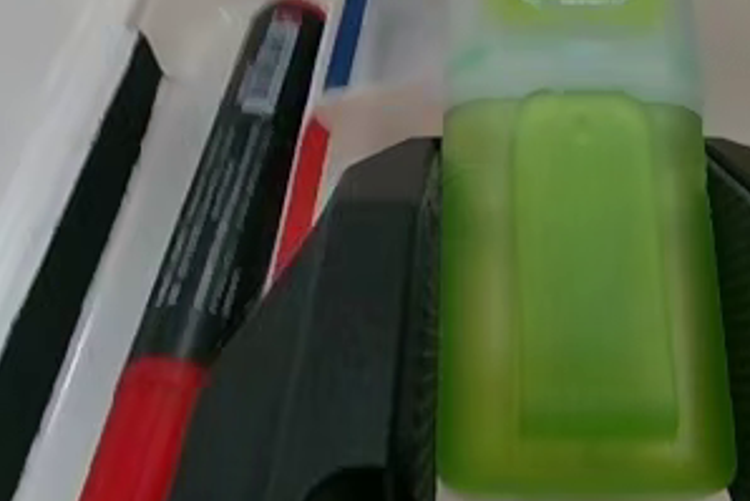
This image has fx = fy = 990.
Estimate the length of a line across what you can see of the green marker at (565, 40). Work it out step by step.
Real span ≈ 2.5 cm
Endpoints: (451, 40), (690, 40)
Span in pixels = 690 − 451 = 239 px
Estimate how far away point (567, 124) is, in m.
0.10
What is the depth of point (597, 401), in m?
0.08
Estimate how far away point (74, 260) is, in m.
0.18
